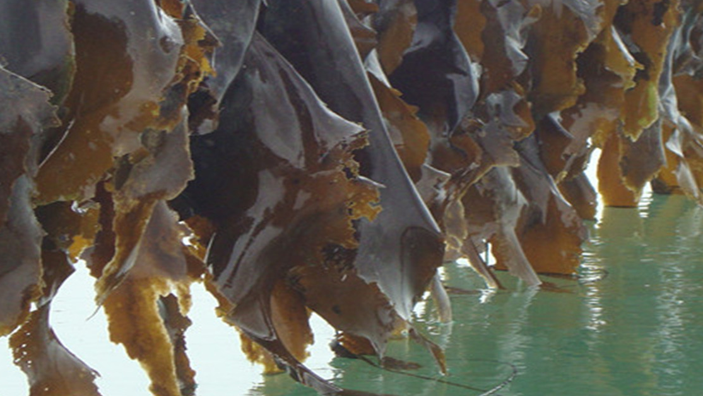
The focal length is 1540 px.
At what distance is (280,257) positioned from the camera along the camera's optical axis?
2.26m

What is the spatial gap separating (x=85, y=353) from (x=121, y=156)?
116cm

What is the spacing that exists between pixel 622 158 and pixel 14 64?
2539mm

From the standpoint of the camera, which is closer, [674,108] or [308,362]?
[308,362]

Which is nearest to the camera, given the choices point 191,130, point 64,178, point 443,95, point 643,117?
point 64,178

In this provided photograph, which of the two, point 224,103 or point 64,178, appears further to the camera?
point 224,103

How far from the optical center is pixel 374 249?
91.8 inches

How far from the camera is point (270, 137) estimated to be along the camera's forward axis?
2.22 m

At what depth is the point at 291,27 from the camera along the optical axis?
229 cm

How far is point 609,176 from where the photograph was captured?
4119mm

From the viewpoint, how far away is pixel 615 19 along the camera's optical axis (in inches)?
139

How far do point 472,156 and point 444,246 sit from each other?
374 mm

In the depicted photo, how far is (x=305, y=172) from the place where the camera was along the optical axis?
2229mm

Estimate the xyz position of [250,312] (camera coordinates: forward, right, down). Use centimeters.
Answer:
(227, -15, 17)

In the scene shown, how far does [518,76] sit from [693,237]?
1.12 meters

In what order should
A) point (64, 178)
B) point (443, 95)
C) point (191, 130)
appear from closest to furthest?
point (64, 178)
point (191, 130)
point (443, 95)

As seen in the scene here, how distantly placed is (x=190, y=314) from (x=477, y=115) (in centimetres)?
75

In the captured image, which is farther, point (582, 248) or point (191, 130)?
point (582, 248)

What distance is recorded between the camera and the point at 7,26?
5.52ft

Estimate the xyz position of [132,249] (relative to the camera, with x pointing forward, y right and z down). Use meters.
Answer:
(2.00, -0.28, 0.07)

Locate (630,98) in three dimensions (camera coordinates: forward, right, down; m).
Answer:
(3.66, 0.66, -0.24)

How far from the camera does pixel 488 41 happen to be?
2.82 m

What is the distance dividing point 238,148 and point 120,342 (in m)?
0.35
